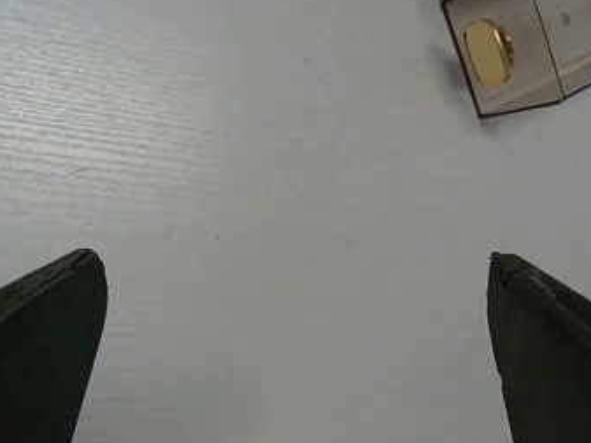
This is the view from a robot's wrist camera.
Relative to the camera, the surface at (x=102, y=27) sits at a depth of 0.319 m.
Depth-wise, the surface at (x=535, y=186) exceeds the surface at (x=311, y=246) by 0.085 m.
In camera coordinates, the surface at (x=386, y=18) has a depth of 0.399 m.
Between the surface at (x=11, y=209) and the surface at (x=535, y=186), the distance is 0.323 m.
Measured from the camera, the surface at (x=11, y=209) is 0.299 m away.
